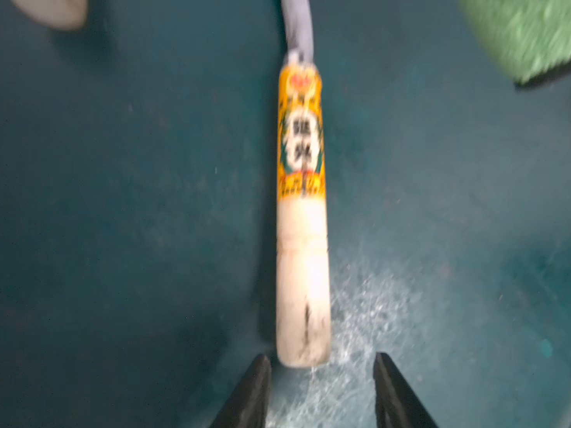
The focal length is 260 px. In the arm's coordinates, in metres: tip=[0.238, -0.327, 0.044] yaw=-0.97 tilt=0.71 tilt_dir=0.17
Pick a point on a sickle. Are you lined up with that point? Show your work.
Sickle: pixel (302, 242)
Going straight down, the gripper lands at: (315, 366)
Offset right in the picture ≈ -0.006 m
Offset up in the picture ≈ 0.046 m
Picture right, in the arm's axes = (cos(yaw), sin(yaw)) = (cos(-0.97), sin(-0.97)) = (0.565, -0.825)
Picture up, in the arm's axes = (-sin(yaw), cos(yaw)) = (0.825, 0.565)
Move = offset right * picture right + offset up * picture up = -0.006 * (0.565, -0.825) + 0.046 * (0.825, 0.565) = (0.035, 0.031) m
Goal = tip + move = (0.238, -0.327) + (0.035, 0.031) = (0.273, -0.296) m
Distance to move = sqrt(0.035^2 + 0.031^2) = 0.047 m
Lined up (within 0.02 m)? 0.047 >= 0.02, so no
